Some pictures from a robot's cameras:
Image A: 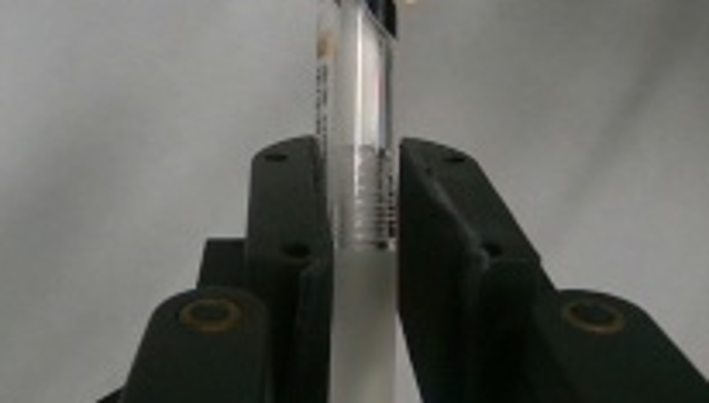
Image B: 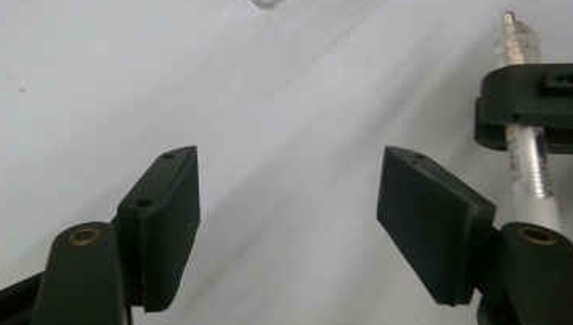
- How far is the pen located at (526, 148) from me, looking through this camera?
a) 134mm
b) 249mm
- a
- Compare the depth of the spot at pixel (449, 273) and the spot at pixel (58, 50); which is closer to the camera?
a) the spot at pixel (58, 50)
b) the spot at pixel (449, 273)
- b
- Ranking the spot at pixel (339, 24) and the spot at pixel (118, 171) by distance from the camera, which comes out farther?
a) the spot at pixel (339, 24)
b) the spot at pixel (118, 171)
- a
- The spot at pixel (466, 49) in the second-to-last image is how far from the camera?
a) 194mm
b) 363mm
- a
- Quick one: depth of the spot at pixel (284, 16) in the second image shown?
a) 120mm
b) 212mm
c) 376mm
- b
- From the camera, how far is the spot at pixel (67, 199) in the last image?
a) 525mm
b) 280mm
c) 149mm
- c
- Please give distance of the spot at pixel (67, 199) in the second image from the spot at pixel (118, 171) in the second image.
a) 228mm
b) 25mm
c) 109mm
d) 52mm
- b
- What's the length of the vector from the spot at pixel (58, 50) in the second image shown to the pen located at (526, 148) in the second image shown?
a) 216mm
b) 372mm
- a
